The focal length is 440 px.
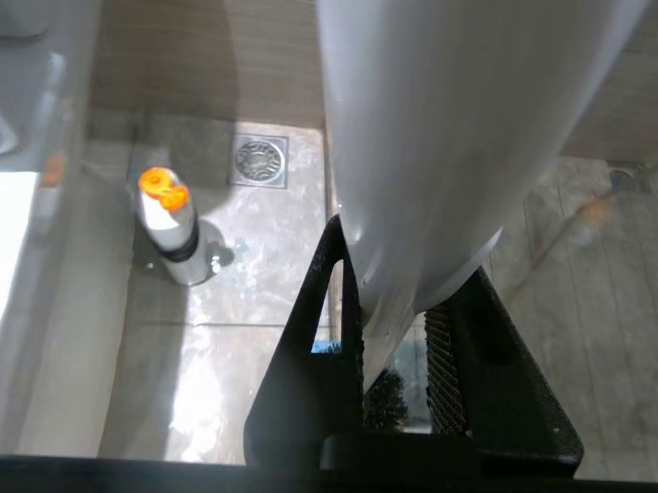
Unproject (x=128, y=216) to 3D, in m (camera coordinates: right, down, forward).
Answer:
(-0.313, -0.048, 0.702)

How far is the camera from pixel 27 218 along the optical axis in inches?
11.30

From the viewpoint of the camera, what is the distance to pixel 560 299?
2.516 ft

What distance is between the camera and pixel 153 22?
58.0cm

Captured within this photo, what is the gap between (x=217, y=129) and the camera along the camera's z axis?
0.785m

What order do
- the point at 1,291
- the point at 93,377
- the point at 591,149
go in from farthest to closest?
the point at 591,149 → the point at 93,377 → the point at 1,291

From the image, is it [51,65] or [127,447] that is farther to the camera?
[127,447]

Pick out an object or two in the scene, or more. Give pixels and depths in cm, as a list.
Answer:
- floor drain (258,159): 78.3 cm

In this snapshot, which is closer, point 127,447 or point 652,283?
point 127,447

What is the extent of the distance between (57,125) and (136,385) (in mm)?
434

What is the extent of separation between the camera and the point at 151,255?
699 millimetres

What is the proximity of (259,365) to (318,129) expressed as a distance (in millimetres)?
435

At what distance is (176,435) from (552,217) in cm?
74.5

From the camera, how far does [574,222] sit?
0.824 m

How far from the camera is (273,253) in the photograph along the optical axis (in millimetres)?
734

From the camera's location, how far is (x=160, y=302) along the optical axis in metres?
0.677

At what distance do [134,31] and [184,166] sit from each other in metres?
0.220

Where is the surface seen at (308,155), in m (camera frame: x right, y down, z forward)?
(-0.037, -0.165, 0.804)
